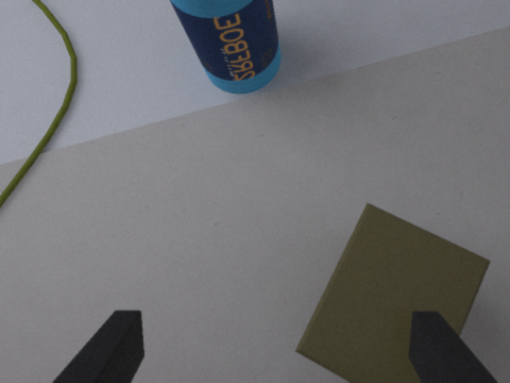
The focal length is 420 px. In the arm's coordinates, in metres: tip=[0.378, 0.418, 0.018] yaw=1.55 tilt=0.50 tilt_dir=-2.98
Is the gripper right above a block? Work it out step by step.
Block: at (386, 297)
Spot straight below the gripper: (293, 322)
Gap right in the picture ≈ 0.035 m
Gap up in the picture ≈ 0.012 m
Picture right, in the arm's axes = (cos(yaw), sin(yaw)) = (cos(1.55), sin(1.55)) = (0.021, 1.000)
Picture up, in the arm's axes = (-sin(yaw), cos(yaw)) = (-1.000, 0.021)
Move = gap right × picture right + gap up × picture up = 0.035 × (0.021, 1.000) + 0.012 × (-1.000, 0.021) = (-0.011, 0.035) m
New position = tip + move = (0.378, 0.418) + (-0.011, 0.035) = (0.367, 0.453) m
Length of the move = √((-0.011)² + 0.035²) = 0.037 m
Lined up (within 0.02 m)? 0.037 ≥ 0.02, so no
